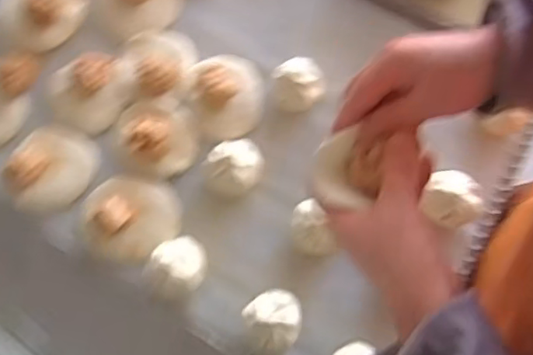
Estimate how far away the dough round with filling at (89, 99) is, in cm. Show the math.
Opposite edges: (90, 51), (90, 136)
Real span ≈ 9.2 cm
Span in pixels = 136 − 51 = 85 px
Focal length ≈ 590 px
Distance from the camera = focal length × real span ÷ span in pixels = 590 × 9.2 ÷ 85 = 63.9 cm
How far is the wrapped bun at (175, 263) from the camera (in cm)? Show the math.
Opposite edges: (144, 266), (207, 266)
Real span ≈ 6.1 cm
Span in pixels = 207 − 144 = 63 px
Distance from the camera = focal length × real span ÷ span in pixels = 590 × 6.1 ÷ 63 = 57.1 cm
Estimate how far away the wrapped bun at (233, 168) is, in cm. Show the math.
Opposite edges: (202, 168), (263, 168)
Real span ≈ 6.4 cm
Span in pixels = 263 − 202 = 61 px
Distance from the camera = focal length × real span ÷ span in pixels = 590 × 6.4 ÷ 61 = 61.9 cm
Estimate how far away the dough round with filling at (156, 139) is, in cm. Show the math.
Opposite edges: (114, 139), (198, 139)
Real span ≈ 8.8 cm
Span in pixels = 198 − 114 = 84 px
Distance from the camera = focal length × real span ÷ span in pixels = 590 × 8.8 ÷ 84 = 61.8 cm
